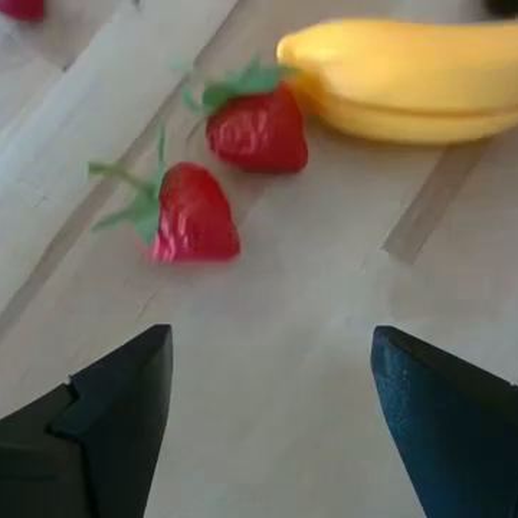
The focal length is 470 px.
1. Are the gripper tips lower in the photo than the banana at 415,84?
Yes.
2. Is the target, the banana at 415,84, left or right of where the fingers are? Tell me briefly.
Confirmed: right.
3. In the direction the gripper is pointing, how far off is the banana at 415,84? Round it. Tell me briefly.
Around 5 cm forward.
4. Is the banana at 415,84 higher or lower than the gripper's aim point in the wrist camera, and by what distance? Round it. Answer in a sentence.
I'd say 6 cm up.
